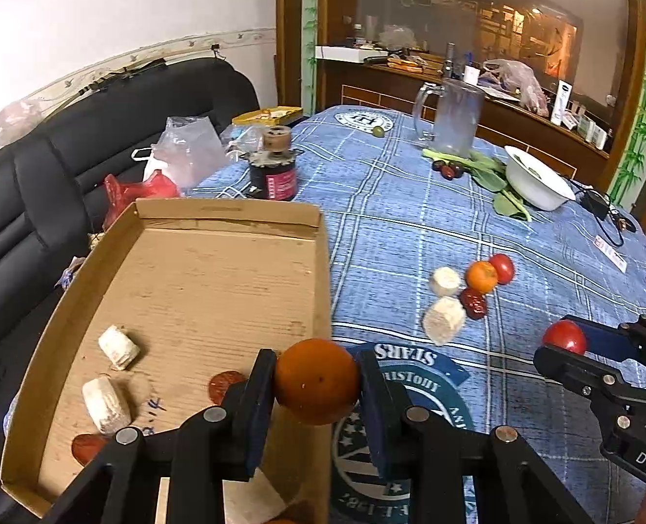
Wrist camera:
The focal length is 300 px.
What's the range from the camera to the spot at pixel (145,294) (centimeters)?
~22.7 centimeters.

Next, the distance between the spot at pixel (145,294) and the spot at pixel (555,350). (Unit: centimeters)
~29.6 centimeters.

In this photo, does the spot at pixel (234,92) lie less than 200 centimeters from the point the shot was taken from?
Yes.

